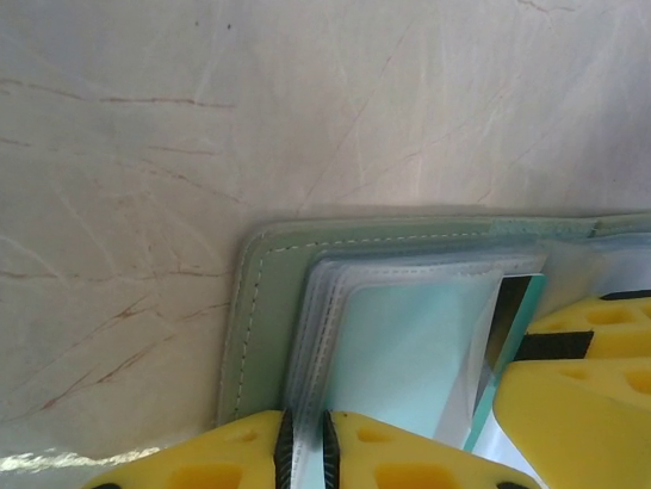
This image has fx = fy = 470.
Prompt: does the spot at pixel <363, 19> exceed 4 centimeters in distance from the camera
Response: Yes

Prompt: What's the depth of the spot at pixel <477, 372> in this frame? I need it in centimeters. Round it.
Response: 12 centimeters

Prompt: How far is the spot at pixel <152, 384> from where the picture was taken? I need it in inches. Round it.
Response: 3 inches

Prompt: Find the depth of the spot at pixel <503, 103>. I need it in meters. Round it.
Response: 0.09 meters

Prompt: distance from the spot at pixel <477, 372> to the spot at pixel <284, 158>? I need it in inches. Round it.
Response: 3 inches

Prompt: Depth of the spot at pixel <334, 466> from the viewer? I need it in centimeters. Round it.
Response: 8 centimeters

